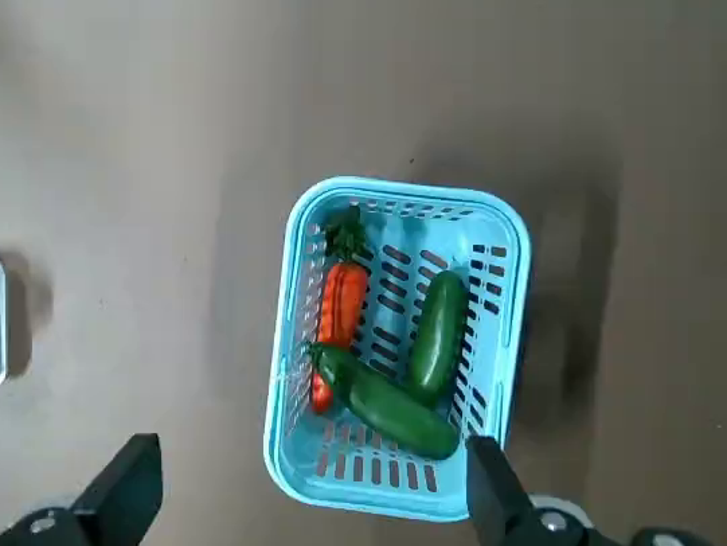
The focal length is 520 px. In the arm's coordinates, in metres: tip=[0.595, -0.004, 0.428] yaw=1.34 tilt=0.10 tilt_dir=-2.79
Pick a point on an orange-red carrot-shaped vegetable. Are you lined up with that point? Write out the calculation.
Orange-red carrot-shaped vegetable: at (341, 304)
Spot straight below the gripper: (359, 297)
Error right in the picture ~ -0.018 m
Error up in the picture ~ -0.007 m
Picture right, in the arm's axes = (cos(yaw), sin(yaw)) = (cos(1.34), sin(1.34)) = (0.229, 0.973)
Picture up, in the arm's axes = (-sin(yaw), cos(yaw)) = (-0.973, 0.229)
Move = error right * picture right + error up * picture up = -0.018 * (0.229, 0.973) + (-0.007) * (-0.973, 0.229) = (0.003, -0.019) m
Goal = tip + move = (0.595, -0.004) + (0.003, -0.019) = (0.598, -0.023) m
Length of the move = sqrt(0.003**2 + (-0.019)**2) = 0.019 m
Lined up (within 0.02 m)? 0.019 < 0.02, so yes
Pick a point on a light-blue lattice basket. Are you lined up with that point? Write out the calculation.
Light-blue lattice basket: at (296, 378)
Spot straight below the gripper: (359, 297)
Error right in the picture ~ -0.057 m
Error up in the picture ~ -0.069 m
Picture right, in the arm's axes = (cos(yaw), sin(yaw)) = (cos(1.34), sin(1.34)) = (0.229, 0.973)
Picture up, in the arm's axes = (-sin(yaw), cos(yaw)) = (-0.973, 0.229)
Move = error right * picture right + error up * picture up = -0.057 * (0.229, 0.973) + (-0.069) * (-0.973, 0.229) = (0.054, -0.071) m
Goal = tip + move = (0.595, -0.004) + (0.054, -0.071) = (0.649, -0.075) m
Length of the move = sqrt(0.054**2 + (-0.071)**2) = 0.089 m
Lined up (within 0.02 m)? 0.089 >= 0.02, so no
